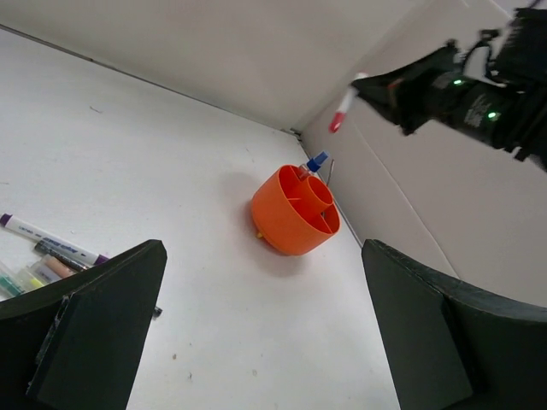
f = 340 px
- point <371, 18> depth from viewpoint: 75 centimetres
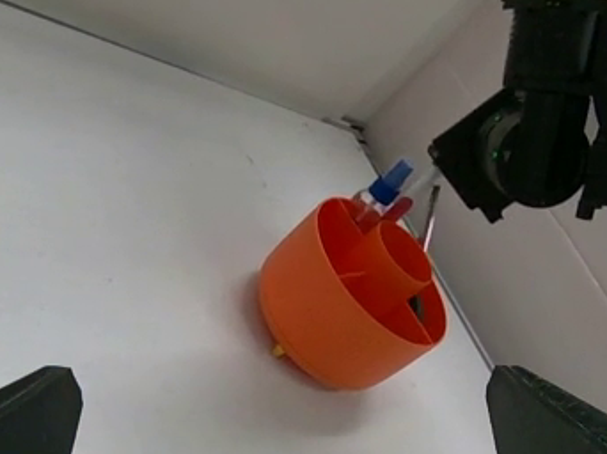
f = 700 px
- point <201, 137> depth from viewpoint: 70 centimetres
